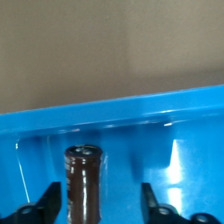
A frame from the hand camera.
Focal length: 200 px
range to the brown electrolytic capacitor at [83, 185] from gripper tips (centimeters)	3
